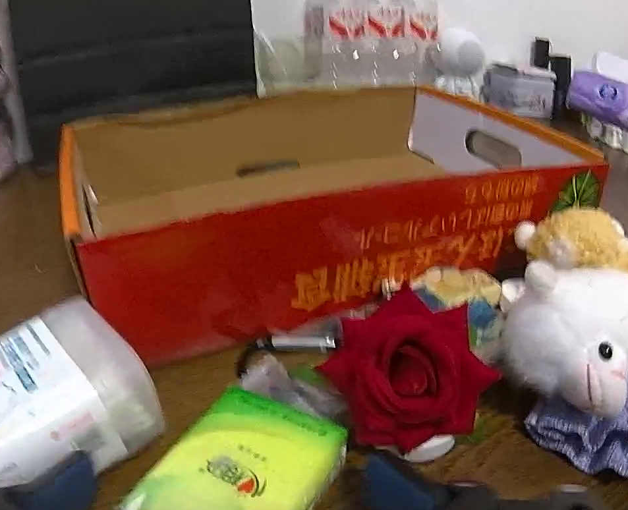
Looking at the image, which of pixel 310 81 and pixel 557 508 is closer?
pixel 557 508

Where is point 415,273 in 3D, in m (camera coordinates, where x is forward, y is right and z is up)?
(0.254, 0.053, -0.009)

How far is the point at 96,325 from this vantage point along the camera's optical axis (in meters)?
0.166

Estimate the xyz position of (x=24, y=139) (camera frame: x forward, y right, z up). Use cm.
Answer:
(52.6, -34.8, 15.8)

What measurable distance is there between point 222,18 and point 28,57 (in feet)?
0.680

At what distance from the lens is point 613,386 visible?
15.4 cm

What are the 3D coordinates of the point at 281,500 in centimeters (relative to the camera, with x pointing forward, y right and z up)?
(13.4, -0.8, -7.3)

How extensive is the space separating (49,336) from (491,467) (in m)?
0.175

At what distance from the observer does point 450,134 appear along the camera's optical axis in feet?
1.453

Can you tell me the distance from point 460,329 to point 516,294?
4.07 inches

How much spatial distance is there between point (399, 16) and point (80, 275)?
613 millimetres

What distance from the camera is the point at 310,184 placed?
16.17 inches

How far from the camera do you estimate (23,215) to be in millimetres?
378

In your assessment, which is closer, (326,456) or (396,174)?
(326,456)

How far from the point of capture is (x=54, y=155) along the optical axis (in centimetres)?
47.1

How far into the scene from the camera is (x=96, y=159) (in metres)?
0.365

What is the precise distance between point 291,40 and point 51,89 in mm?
329

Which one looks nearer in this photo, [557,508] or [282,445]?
[557,508]

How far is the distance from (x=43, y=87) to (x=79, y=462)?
1.493ft

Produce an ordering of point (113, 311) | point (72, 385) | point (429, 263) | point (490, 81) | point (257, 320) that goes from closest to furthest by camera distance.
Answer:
point (72, 385), point (113, 311), point (257, 320), point (429, 263), point (490, 81)

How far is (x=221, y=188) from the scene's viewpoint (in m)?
0.406

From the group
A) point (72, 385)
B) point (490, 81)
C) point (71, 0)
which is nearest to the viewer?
point (72, 385)

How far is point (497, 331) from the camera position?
20.5 centimetres
